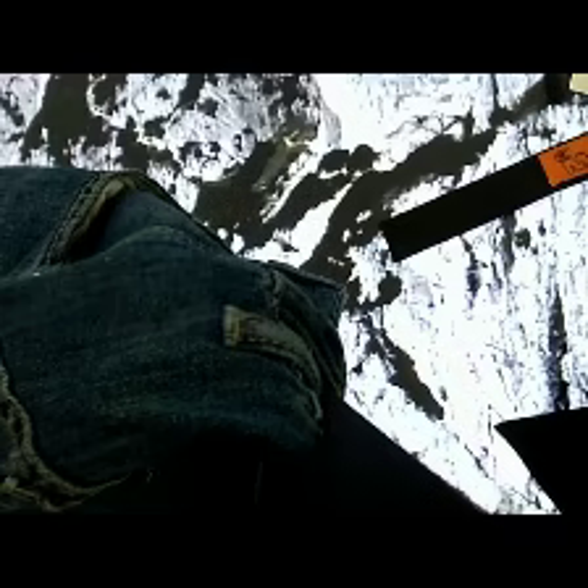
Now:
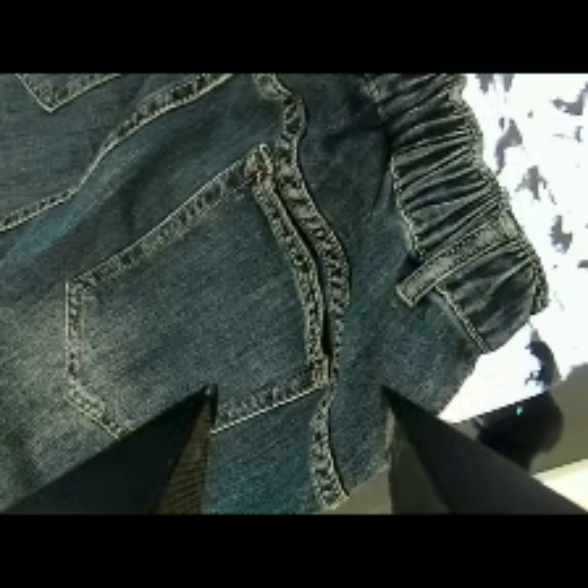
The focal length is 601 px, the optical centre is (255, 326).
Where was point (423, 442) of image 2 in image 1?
on the gripper
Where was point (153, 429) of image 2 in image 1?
on the gripper
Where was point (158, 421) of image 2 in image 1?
on the gripper
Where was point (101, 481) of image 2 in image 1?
on the gripper
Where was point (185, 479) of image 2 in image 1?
on the gripper
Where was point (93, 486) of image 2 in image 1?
on the gripper
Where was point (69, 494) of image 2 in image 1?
on the gripper
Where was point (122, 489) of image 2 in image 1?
on the gripper
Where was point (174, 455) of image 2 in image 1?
on the gripper
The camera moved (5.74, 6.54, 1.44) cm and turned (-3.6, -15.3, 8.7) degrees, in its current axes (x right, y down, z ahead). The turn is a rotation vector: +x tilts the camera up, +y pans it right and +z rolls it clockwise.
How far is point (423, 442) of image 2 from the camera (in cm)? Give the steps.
Same point in image 1: it moves with the camera, so can't triangulate
Depth ≈ 13.9 cm
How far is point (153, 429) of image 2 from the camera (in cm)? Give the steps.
Same point in image 1: it moves with the camera, so can't triangulate
Depth ≈ 13.9 cm
